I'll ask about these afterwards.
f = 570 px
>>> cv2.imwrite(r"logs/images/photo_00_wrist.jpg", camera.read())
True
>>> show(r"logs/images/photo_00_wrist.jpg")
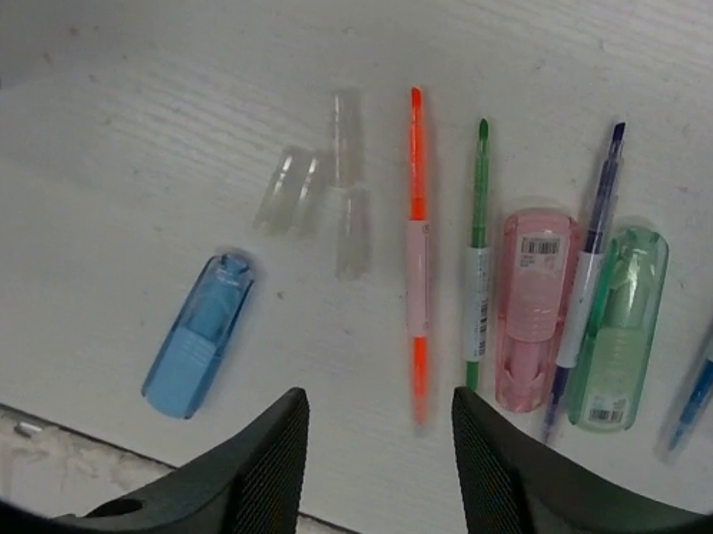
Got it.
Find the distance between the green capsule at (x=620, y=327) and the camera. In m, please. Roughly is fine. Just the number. 0.21
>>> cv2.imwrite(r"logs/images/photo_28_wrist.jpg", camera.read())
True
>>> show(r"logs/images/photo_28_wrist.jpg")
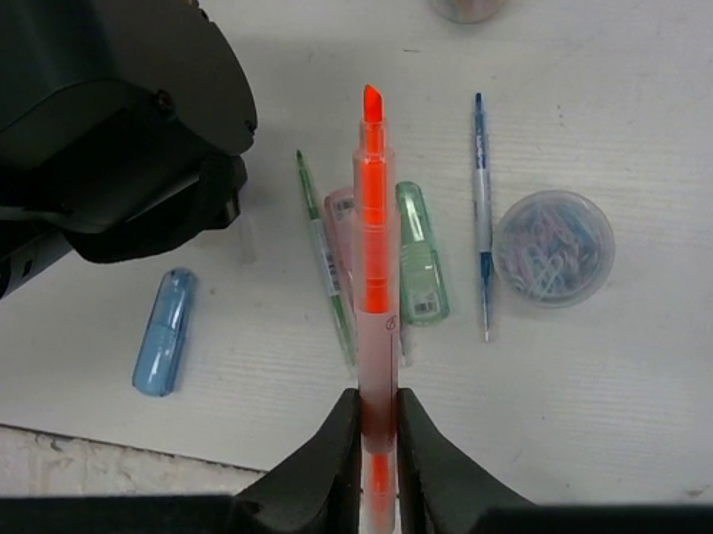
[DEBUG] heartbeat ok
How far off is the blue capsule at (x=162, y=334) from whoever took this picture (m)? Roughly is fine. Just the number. 0.37
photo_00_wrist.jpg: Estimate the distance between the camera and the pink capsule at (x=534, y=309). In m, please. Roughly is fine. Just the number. 0.21
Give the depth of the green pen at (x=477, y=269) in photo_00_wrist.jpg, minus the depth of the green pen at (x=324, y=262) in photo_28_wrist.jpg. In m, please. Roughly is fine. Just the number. -0.14
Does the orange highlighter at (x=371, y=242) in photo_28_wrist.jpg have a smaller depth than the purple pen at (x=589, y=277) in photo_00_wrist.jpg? Yes.
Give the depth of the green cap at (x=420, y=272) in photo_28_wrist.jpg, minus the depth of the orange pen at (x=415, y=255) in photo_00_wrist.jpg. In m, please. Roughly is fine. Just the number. 0.12
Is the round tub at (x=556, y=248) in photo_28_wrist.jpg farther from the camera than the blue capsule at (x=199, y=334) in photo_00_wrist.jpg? Yes.
